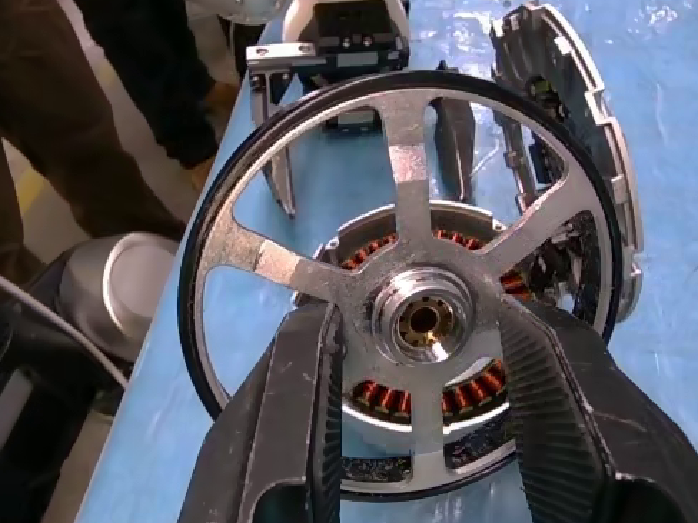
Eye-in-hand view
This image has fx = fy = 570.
The point at <96, 266> is more remote from the camera than the point at <482, 255> by 0.310 meters.
As far as I can tell, the point at <565, 520> is 0.069 meters from the camera.
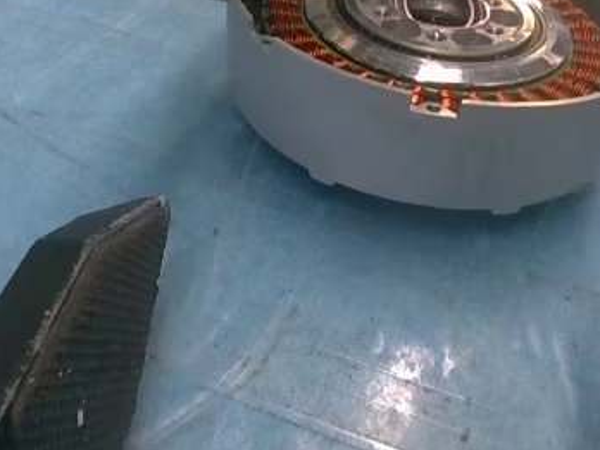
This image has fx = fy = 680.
As far as I can tell, the point at <106, 133> is 0.145 meters from the camera.
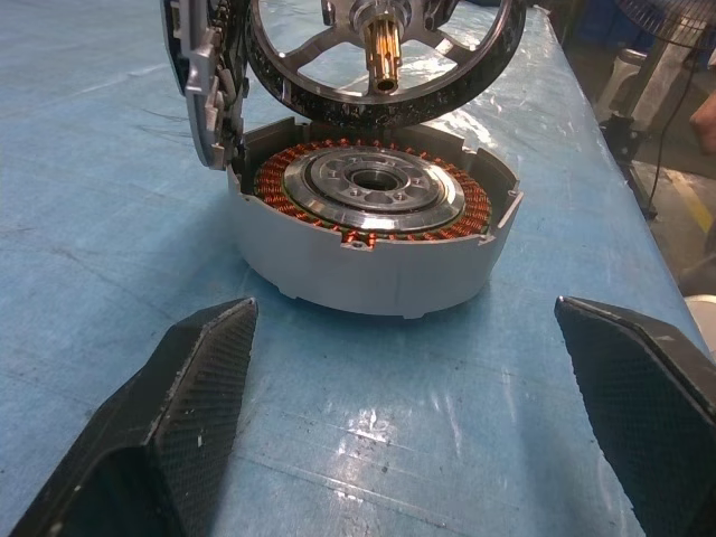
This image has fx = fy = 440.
As far as I can tell, the point at <103, 290> is 0.125 meters from the camera.
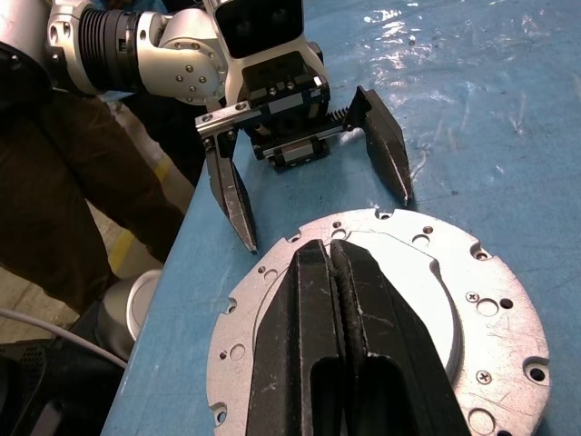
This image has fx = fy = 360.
As far as I can tell, the point at <425, 125> is 0.233 meters from the camera.
